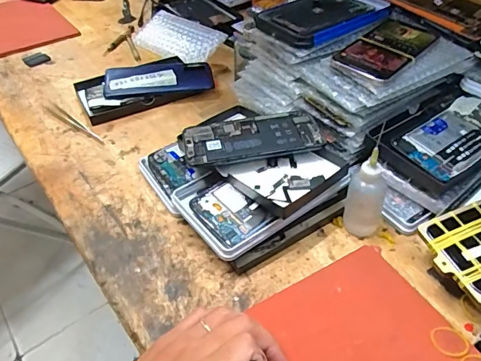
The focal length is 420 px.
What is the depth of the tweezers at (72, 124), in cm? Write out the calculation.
Opposite edges: (46, 105), (104, 144)
True size parallel to the image plane ≈ 9.8 cm
Apparent size = √((104 − 46)² + (144 − 105)²) = 70 px
Distance = focal length × true size / apparent size = 420 × 9.8 / 70 = 58.8 cm
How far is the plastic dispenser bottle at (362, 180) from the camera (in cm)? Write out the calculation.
Opposite edges: (380, 135), (360, 238)
True size parallel to the image plane ≈ 10.7 cm
Apparent size = √((380 − 360)² + (238 − 135)²) = 105 px
Distance = focal length × true size / apparent size = 420 × 10.7 / 105 = 42.8 cm
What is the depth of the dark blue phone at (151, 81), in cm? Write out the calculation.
Opposite edges: (104, 81), (212, 74)
True size parallel to the image plane ≈ 16.8 cm
Apparent size = √((212 − 104)² + (81 − 74)²) = 108 px
Distance = focal length × true size / apparent size = 420 × 16.8 / 108 = 65.3 cm
